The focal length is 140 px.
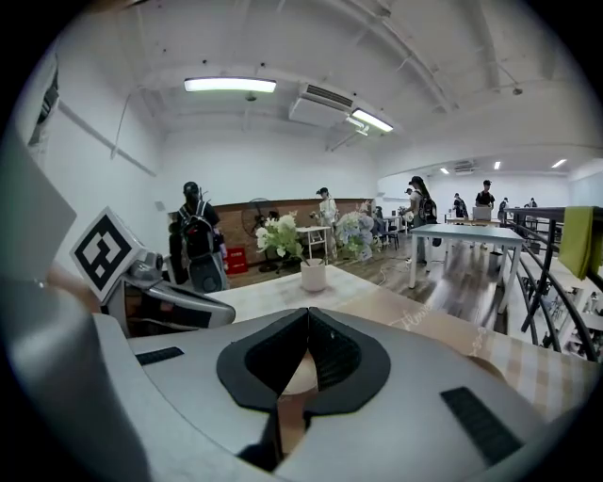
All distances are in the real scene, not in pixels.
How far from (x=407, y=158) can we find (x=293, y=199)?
10.318ft

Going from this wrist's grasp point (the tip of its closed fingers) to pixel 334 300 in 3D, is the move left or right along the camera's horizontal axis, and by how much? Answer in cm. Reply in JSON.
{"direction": "right", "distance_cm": 7.8}

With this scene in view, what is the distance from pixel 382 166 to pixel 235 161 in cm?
388.5

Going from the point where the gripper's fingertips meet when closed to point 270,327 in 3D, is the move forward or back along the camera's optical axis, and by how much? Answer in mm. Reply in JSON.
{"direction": "back", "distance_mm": 34}

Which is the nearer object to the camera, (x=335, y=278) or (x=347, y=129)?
(x=335, y=278)

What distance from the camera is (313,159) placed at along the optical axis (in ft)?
10.070

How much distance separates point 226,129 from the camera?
2.186 meters

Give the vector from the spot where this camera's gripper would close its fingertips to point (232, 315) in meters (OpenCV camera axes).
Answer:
(-0.080, 0.034, 0.031)

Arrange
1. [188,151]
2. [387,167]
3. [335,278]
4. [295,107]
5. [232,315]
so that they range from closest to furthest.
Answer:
[232,315] → [335,278] → [295,107] → [188,151] → [387,167]

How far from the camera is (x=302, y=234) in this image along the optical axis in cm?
263.6

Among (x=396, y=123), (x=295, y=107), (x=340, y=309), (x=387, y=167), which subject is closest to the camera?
(x=340, y=309)

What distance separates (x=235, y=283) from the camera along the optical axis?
2186 millimetres

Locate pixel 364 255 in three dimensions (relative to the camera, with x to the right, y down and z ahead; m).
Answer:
(0.134, 0.042, 0.337)

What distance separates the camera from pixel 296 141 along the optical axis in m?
2.836

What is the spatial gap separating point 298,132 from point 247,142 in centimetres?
118.0

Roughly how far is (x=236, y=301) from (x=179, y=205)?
9.381 ft

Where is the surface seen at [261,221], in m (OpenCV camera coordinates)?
(-0.913, -0.324, 2.594)

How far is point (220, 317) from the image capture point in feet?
0.412

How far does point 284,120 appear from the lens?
2421 millimetres

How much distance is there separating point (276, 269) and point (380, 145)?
14.410ft

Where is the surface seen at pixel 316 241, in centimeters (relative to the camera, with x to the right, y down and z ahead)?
(11.7, 4.9, 258.2)

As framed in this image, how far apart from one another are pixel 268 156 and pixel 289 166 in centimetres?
48.1

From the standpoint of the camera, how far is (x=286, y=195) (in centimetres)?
291.6

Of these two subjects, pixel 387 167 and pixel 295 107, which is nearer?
pixel 295 107

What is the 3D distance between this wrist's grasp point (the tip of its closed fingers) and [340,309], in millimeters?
278

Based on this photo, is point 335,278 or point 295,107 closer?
point 335,278

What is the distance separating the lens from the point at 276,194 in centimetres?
281.6
